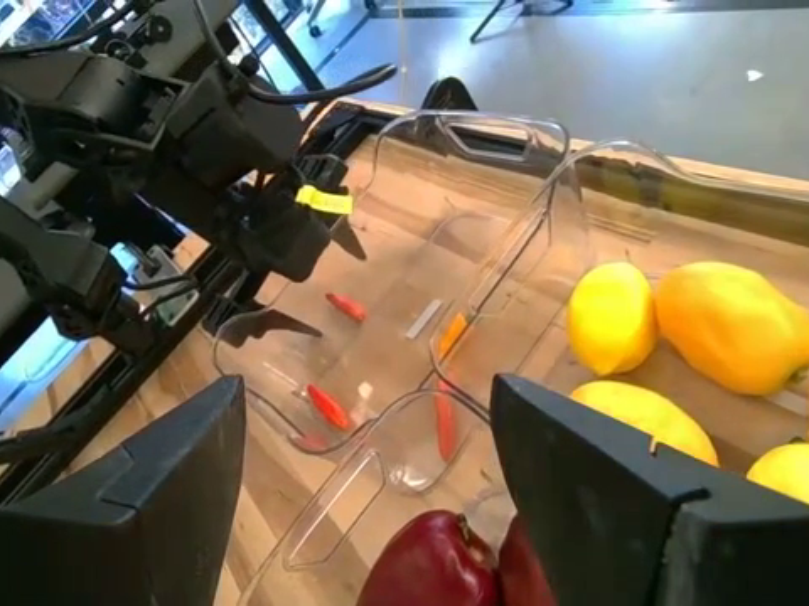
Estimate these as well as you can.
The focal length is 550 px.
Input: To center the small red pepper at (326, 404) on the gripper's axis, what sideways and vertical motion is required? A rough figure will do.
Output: left: 1 cm, then down: 18 cm
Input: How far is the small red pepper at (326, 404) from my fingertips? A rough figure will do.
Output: roughly 35 cm
